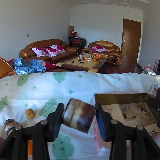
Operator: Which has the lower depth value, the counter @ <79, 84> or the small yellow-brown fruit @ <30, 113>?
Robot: The small yellow-brown fruit
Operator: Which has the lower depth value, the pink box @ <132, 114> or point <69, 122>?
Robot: Point <69, 122>
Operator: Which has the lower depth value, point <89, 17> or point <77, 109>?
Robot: Point <77, 109>
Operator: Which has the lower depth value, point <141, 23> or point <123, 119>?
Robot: Point <123, 119>
